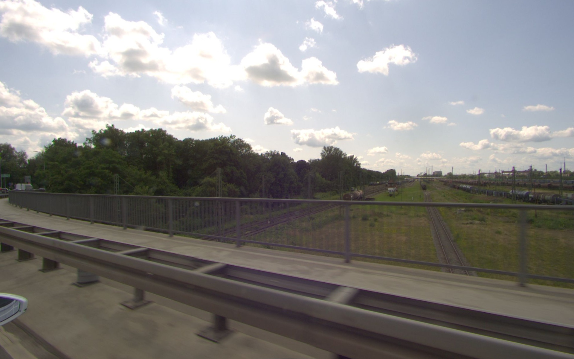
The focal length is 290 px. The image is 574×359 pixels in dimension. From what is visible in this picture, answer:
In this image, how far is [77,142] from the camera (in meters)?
64.8

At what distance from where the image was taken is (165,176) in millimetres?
68604

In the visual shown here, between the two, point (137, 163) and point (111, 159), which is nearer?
point (111, 159)

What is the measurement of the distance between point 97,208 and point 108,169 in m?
57.0

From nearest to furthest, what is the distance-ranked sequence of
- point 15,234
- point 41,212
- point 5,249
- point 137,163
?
point 15,234, point 5,249, point 41,212, point 137,163

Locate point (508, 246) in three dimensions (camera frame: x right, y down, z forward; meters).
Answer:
(30.79, 8.23, 40.76)

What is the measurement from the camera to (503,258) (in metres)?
34.7

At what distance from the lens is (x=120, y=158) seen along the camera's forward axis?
2571 inches

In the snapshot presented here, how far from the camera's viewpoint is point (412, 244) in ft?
141

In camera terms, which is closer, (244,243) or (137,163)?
(244,243)

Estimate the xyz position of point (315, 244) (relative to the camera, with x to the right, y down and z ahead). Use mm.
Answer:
(4215, 8610, 44116)

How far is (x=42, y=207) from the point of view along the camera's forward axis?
14.2m

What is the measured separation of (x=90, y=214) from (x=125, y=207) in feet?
8.60

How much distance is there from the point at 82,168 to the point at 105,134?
2180 centimetres

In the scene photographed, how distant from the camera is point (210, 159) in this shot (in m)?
79.2

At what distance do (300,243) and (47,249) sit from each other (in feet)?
135

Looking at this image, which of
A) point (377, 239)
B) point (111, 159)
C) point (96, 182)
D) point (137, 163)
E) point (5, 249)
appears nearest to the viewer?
point (5, 249)

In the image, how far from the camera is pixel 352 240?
46.7 m

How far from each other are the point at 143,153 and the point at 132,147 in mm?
3830

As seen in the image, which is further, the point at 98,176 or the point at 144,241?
the point at 98,176

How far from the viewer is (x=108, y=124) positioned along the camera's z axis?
2991 inches

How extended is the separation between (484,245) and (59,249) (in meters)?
50.3

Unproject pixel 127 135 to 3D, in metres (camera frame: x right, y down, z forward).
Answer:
(-43.04, -12.89, 79.08)
